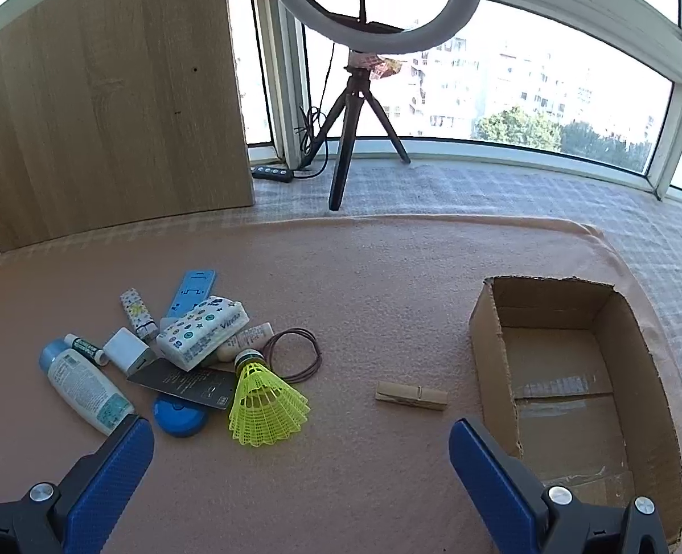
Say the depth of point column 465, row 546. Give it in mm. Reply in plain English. The distance from the camera to point column 465, row 546 is 187 mm.
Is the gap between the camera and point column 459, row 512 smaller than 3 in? No.
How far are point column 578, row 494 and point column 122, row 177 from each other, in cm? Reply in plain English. The distance separating point column 578, row 494 and point column 122, row 177 is roughly 65.3 cm.
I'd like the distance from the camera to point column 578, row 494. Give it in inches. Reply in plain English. The depth of point column 578, row 494 is 7.8 in.
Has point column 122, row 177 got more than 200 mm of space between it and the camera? Yes.
